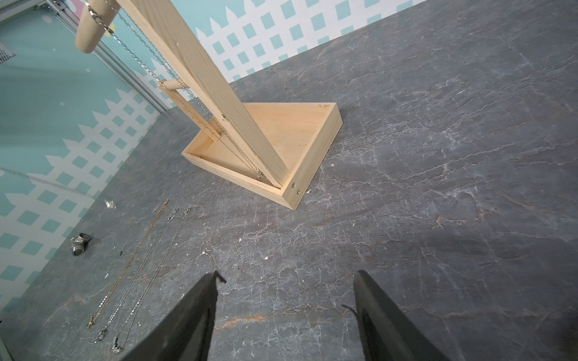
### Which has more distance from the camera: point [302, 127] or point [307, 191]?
point [302, 127]

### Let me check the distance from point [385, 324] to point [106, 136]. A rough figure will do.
93 centimeters

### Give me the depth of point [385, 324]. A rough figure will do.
7 centimeters

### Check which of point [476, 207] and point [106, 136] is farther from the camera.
point [106, 136]

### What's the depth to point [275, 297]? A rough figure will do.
22 centimeters

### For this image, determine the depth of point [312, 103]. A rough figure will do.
32 centimeters

